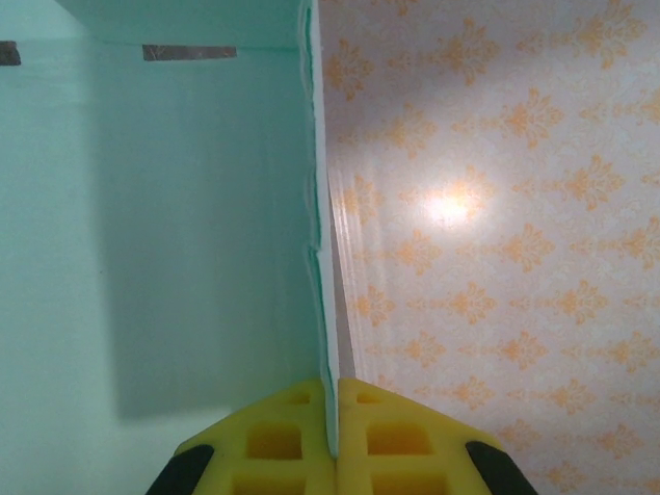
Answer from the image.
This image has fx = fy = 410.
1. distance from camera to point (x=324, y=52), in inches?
16.7 inches.
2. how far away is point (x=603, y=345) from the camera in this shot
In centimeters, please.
48.5 centimeters.
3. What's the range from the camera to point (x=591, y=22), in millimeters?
365 millimeters.
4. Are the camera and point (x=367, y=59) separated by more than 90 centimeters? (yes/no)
No.
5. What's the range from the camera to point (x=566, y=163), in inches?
16.4 inches.
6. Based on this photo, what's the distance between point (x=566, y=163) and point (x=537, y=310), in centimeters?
17.8 centimeters.
